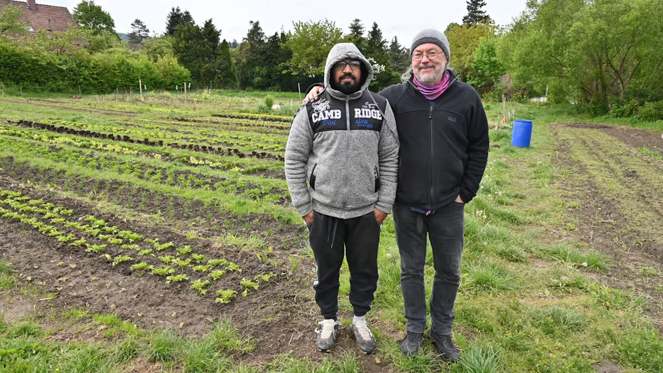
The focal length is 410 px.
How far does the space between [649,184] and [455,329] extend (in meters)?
7.45

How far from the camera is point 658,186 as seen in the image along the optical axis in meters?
8.03

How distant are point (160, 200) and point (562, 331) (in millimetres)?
5793

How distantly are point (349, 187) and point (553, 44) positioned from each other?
77.5 ft

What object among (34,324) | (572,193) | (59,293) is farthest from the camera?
(572,193)

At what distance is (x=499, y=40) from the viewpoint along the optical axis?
104 ft

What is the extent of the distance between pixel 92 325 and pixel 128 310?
1.03 ft

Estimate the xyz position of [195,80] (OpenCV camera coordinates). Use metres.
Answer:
(-14.79, -11.52, 44.66)

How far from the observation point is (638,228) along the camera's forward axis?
572 centimetres

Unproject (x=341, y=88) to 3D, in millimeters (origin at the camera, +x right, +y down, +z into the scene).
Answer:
(64, -626, 2619)

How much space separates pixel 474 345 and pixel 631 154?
11.7m

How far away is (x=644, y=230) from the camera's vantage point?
18.5 ft

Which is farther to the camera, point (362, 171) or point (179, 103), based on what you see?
point (179, 103)

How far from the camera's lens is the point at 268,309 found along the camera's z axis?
3.51 metres

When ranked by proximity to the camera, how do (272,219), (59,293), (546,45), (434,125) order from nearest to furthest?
(434,125) < (59,293) < (272,219) < (546,45)

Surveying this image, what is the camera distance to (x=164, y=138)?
12.7 meters

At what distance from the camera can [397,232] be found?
2.92 meters

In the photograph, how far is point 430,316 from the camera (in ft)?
10.9

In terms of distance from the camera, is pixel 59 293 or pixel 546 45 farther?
pixel 546 45

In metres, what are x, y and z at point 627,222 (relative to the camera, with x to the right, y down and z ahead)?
(4.28, 0.52, 5.95)

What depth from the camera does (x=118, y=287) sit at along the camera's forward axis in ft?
12.7

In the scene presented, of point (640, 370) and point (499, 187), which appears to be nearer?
point (640, 370)

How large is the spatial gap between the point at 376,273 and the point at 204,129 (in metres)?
13.4
